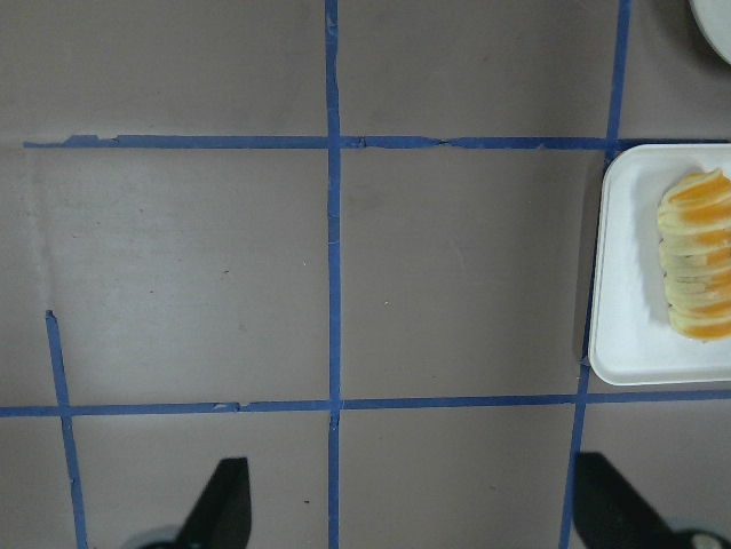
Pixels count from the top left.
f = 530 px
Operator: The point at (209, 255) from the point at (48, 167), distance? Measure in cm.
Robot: approximately 14.5 centimetres
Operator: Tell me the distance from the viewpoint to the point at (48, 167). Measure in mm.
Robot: approximately 434 millimetres
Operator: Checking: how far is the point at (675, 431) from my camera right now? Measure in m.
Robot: approximately 0.533 metres
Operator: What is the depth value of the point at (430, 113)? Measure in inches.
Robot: approximately 17.4 inches
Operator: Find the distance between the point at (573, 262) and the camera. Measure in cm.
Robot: approximately 48.2 centimetres
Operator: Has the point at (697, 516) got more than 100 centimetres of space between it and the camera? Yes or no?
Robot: no
